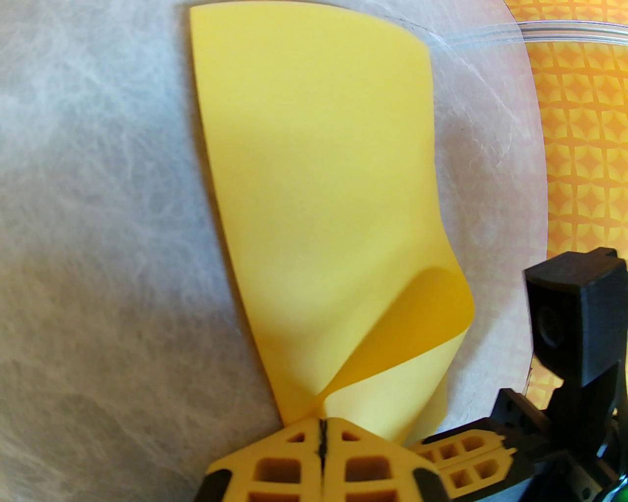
**Question:** Could you tell me how far apart point <203, 199> and point <188, 444> really are? Use centimeters. Leave out the unit.
**Answer:** 5.7

**Question:** How far does point <495, 423> lie from the point of view of this shot? Use centimeters. Leave out the unit.
**Answer:** 12.3

**Question:** Between point <188, 444> and point <468, 466>, what's closest to the camera?
**Answer:** point <188, 444>

**Question:** Tell me the distance from the camera to point <207, 263>. Use centimeters. Leave out the unit.
**Answer:** 6.6

**Question:** Report the depth value at point <203, 199>. Use centimeters. Leave out the unit.
**Answer:** 6.4

